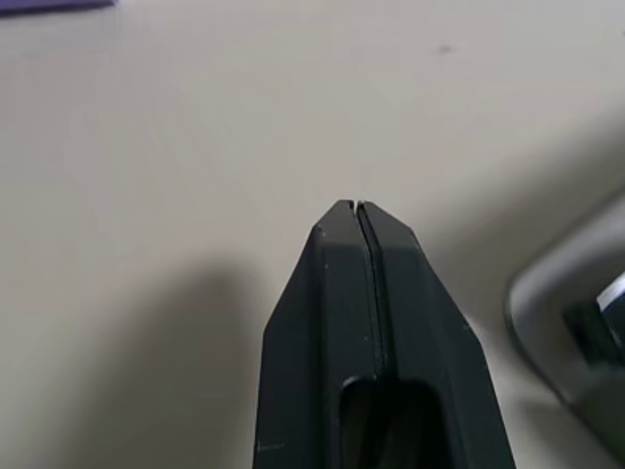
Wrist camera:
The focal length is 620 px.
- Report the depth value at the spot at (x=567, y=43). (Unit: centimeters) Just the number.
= 22.7
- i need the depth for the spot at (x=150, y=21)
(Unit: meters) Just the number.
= 0.195
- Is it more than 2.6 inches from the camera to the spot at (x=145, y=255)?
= Yes
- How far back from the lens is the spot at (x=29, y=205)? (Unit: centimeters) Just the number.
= 15.1
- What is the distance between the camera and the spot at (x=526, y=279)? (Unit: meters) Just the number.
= 0.164
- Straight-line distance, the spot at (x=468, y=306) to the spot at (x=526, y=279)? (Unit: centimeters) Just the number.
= 1.9
